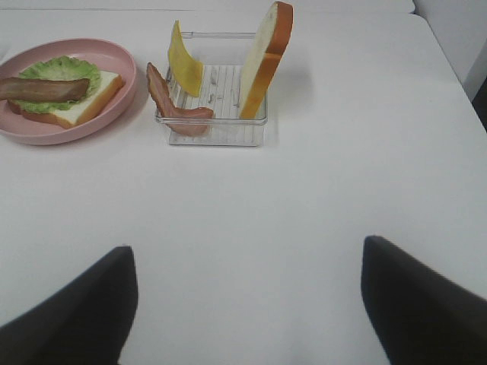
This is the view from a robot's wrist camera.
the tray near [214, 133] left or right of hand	left
